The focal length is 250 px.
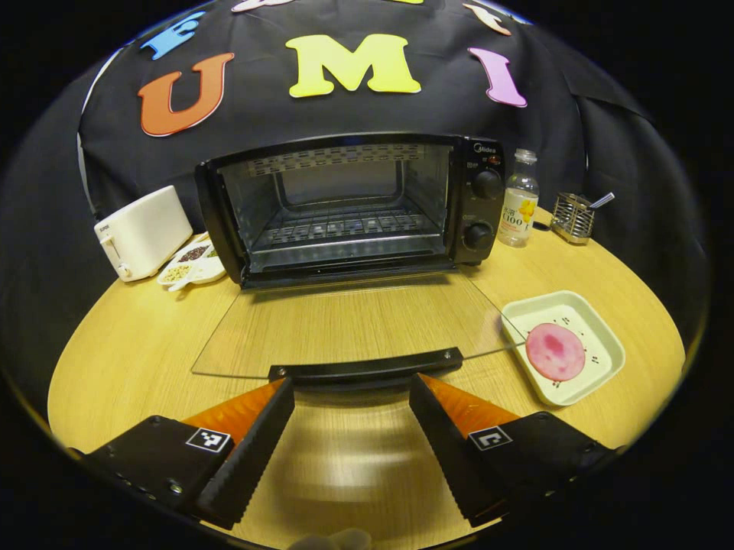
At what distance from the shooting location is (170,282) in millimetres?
297

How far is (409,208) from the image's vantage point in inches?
15.19

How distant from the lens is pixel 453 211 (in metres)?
0.252

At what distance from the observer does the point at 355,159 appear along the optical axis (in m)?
0.272

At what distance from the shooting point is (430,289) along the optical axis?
28.5 cm

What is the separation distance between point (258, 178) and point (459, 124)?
21.05 inches

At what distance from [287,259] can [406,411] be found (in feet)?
0.732

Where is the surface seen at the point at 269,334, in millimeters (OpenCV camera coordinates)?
(-101, 71, 233)

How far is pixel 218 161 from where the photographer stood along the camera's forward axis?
185 millimetres

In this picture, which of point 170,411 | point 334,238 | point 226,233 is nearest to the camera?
point 170,411

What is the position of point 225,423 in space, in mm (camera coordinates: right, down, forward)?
(-64, 77, 78)

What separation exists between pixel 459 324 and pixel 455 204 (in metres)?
0.146

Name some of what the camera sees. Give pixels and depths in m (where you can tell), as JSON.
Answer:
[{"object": "food", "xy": [555, 351], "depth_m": 0.182}, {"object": "wire holder", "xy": [572, 218]}, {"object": "toaster", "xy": [142, 231]}, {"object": "white square plate", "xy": [597, 328]}, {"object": "sectioned dish", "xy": [194, 263], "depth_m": 0.336}, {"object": "oven", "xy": [344, 206], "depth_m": 0.428}]

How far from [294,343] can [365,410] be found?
0.338 feet

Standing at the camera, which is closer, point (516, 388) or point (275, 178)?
point (516, 388)

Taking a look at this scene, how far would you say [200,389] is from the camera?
0.168m

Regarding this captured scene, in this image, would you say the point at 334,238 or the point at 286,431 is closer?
the point at 286,431

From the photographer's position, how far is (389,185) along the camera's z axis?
0.430 m
